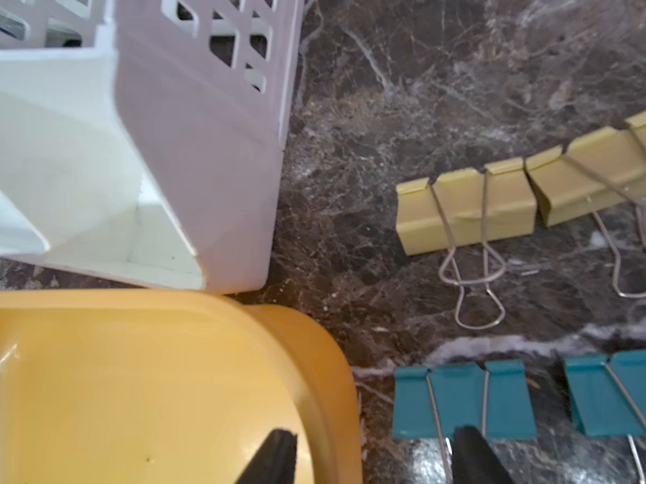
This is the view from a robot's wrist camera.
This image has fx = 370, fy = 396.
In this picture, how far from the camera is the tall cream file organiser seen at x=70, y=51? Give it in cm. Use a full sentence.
Along the camera's viewing axis, the tall cream file organiser seen at x=70, y=51 is 9.6 centimetres out.
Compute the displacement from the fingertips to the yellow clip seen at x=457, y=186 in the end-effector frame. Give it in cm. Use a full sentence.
To touch the yellow clip seen at x=457, y=186, the robot must shift its gripper 3.4 centimetres to the right, 4.1 centimetres up and 7.8 centimetres forward.
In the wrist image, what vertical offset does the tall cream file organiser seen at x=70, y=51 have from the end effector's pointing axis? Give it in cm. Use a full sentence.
The TCP, moving up or down in the tool frame to center on the tall cream file organiser seen at x=70, y=51, needs to go 8.6 centimetres up.
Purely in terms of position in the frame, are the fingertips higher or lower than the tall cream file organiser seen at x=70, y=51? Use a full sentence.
The fingertips are lower in the frame.
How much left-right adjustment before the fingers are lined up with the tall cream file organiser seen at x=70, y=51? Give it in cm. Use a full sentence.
Lining my fingers up with the tall cream file organiser seen at x=70, y=51 takes a sideways move of 7.8 centimetres to the left.
